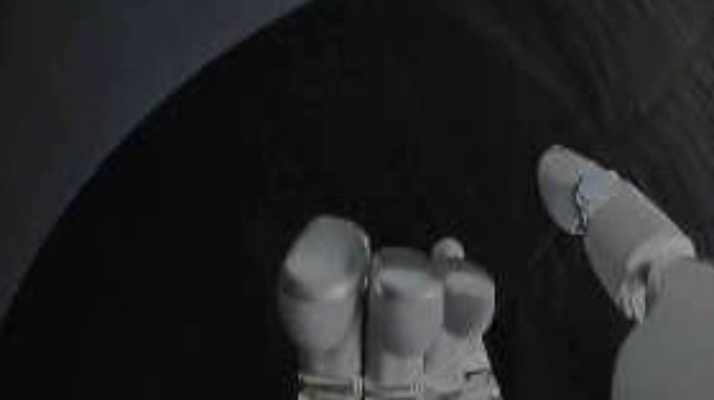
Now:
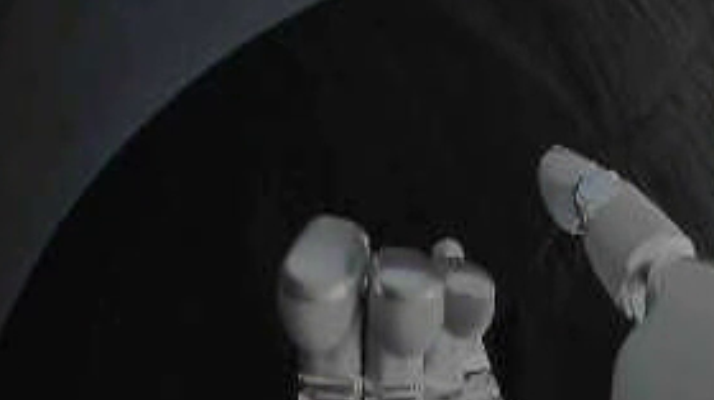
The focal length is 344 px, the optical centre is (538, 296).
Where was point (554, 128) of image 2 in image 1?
[553, 127]
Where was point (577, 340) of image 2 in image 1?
[576, 339]
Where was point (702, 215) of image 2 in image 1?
[702, 215]
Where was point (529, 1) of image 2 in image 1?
[528, 0]
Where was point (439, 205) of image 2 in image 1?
[438, 204]
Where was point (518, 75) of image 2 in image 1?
[518, 74]
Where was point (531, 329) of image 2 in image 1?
[531, 329]
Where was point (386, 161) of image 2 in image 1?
[385, 160]
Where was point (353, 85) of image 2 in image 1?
[351, 83]
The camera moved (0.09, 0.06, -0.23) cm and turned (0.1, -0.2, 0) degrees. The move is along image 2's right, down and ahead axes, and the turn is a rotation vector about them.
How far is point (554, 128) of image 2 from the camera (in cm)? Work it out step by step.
In image 1: (553, 127)
Lens distortion: too large to triangulate
Estimated depth ≈ 81.3 cm
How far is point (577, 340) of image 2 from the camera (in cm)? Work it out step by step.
In image 1: (576, 339)
Lens distortion: too large to triangulate
Estimated depth ≈ 76.7 cm
